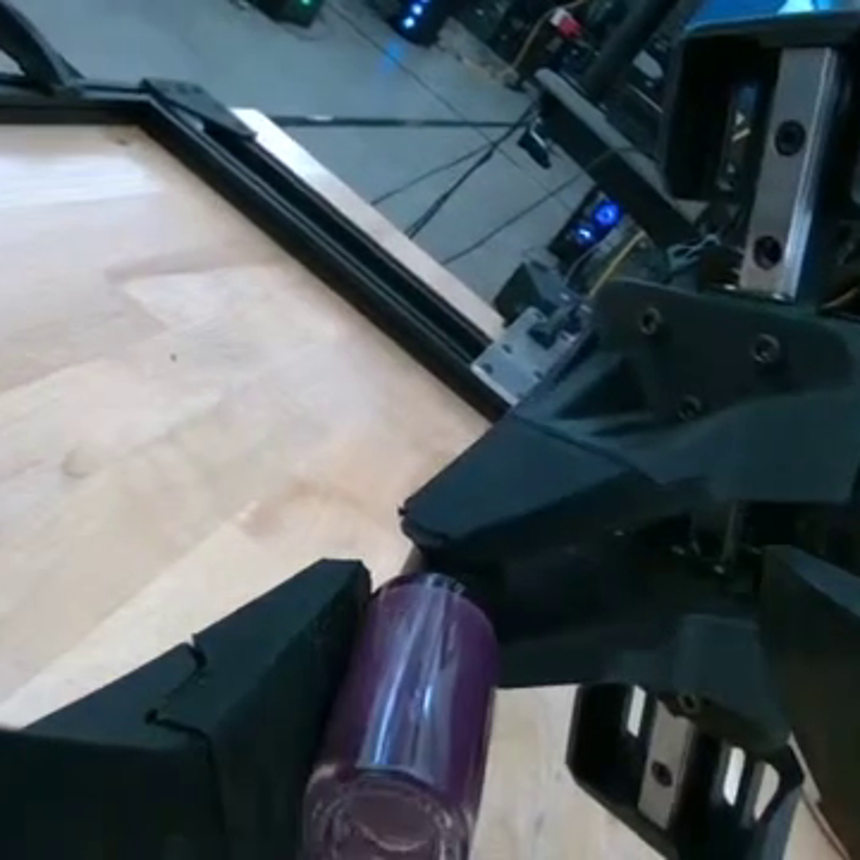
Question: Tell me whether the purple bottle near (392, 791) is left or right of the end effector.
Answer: left

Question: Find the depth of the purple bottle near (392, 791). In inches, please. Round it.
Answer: 3 in

